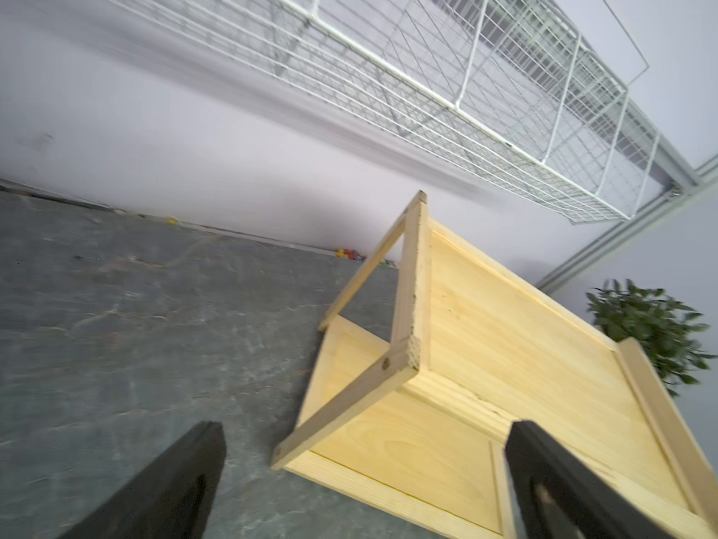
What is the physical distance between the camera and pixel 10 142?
303mm

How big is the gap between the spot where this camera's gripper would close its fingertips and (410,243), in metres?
0.161

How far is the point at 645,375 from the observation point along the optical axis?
30.5 cm

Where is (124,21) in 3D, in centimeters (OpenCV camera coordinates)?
(-20.8, -20.5, 26.5)

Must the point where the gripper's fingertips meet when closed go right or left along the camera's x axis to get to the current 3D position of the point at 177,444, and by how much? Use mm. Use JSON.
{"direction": "left", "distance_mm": 50}

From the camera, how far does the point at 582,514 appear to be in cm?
6.6

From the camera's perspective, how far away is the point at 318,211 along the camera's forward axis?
1.564 feet

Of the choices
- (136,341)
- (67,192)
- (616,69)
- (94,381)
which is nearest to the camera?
(94,381)

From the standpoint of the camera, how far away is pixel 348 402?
197 millimetres

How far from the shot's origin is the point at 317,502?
299 mm

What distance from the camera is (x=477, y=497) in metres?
0.363

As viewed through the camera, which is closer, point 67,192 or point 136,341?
point 136,341

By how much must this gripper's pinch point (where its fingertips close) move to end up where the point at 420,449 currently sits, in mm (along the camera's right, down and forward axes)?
(74, 154, 270)

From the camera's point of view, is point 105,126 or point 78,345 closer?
point 78,345

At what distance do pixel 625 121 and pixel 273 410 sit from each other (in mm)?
622

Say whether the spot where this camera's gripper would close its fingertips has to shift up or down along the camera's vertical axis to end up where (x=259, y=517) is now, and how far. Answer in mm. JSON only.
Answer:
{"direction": "down", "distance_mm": 157}

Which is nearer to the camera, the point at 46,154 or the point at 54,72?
the point at 54,72

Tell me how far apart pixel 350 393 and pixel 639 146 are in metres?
0.629

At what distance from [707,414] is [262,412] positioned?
2.795ft

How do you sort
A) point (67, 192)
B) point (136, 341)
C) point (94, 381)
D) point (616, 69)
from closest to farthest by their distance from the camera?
point (94, 381) → point (136, 341) → point (67, 192) → point (616, 69)

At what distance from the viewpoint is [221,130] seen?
1.153ft

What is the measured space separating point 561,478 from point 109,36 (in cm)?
41.4

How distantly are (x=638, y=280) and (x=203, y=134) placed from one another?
93.1 centimetres

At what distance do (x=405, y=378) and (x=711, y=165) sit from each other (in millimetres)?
869

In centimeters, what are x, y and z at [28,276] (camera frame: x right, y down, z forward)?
(-31.5, 0.6, 28.9)

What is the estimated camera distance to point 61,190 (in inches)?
13.71

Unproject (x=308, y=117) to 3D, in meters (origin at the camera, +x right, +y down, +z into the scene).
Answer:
(-0.062, -0.176, 0.371)
